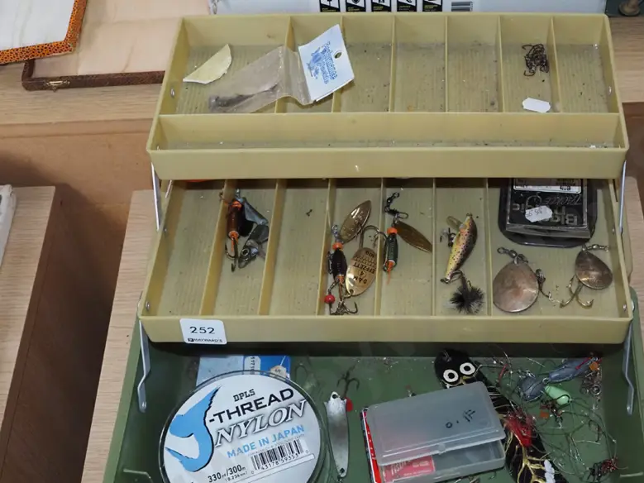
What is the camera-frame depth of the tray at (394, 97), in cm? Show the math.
Edges: (157, 103), (620, 100)
Actual span parallel to the image plane ≈ 30.9 cm
Apparent span = √((620 − 157)² + (103 − 100)²) = 463 px
Focal length ≈ 930 px
Distance = focal length × actual span / apparent span = 930 × 30.9 / 463 = 62.1 cm
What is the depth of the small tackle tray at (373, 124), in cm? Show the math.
Edges: (159, 94), (617, 94)
Actual span parallel to the image plane ≈ 30.5 cm
Apparent span = 617 − 159 = 458 px
Distance = focal length × actual span / apparent span = 930 × 30.5 / 458 = 61.9 cm
